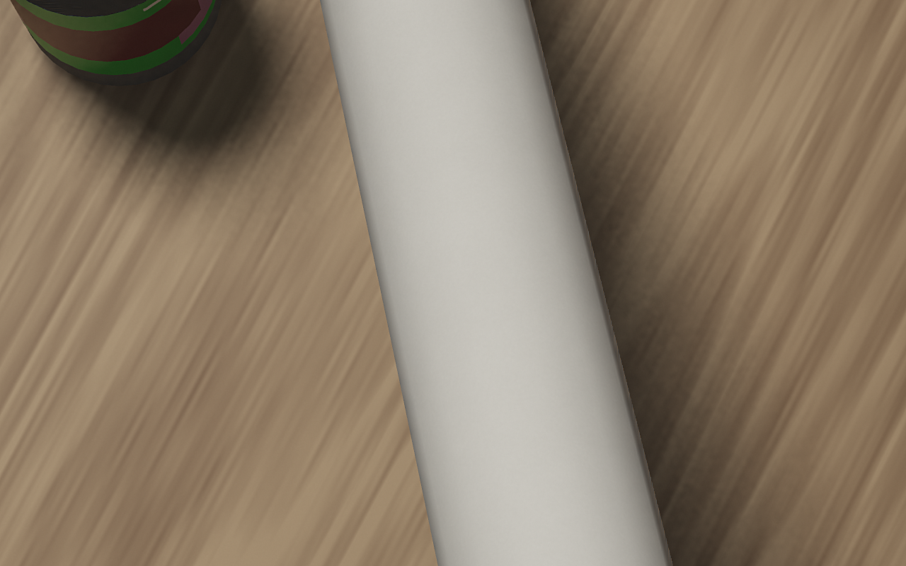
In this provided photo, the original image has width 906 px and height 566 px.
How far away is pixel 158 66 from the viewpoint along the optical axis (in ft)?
2.62

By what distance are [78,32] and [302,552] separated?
0.14m

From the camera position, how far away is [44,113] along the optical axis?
810 mm

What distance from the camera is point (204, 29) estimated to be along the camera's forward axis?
802mm

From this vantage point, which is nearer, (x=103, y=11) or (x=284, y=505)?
(x=103, y=11)

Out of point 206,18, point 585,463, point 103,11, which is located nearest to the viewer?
point 585,463

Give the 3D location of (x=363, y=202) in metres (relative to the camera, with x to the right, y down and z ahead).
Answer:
(-0.018, -0.016, 0.641)

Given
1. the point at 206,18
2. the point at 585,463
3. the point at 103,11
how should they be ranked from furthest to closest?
the point at 206,18, the point at 103,11, the point at 585,463

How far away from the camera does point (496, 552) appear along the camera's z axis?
0.58m

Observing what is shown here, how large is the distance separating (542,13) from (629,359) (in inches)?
3.58

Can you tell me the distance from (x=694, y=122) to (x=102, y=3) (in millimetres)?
170

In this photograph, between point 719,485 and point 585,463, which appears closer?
point 585,463

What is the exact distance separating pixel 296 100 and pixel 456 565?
9.82 inches

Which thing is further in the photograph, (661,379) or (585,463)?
(661,379)

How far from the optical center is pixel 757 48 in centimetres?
81.4

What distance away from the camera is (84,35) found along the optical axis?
29.50 inches

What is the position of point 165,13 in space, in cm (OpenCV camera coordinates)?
(-6.7, -6.3, 75.1)

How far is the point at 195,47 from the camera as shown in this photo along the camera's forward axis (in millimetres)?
807

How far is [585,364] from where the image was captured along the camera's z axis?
598mm

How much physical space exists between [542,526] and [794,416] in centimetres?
23.6

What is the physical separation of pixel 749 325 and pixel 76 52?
0.595 feet

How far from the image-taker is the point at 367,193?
636mm

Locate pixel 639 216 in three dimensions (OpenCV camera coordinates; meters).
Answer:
(0.047, -0.017, 0.808)
